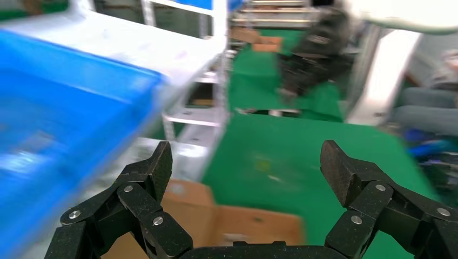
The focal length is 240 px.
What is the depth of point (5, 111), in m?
0.355
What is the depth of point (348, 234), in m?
0.078
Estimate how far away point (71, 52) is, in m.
0.385
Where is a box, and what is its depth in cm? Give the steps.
Position in the image: (253, 226)
Endpoints: (215, 226), (302, 226)
Span in the image = 302 - 215 = 87 px
True span ~ 18.2 cm
Depth = focal length * true span / span in the image = 240 * 18.2 / 87 = 50.2 cm
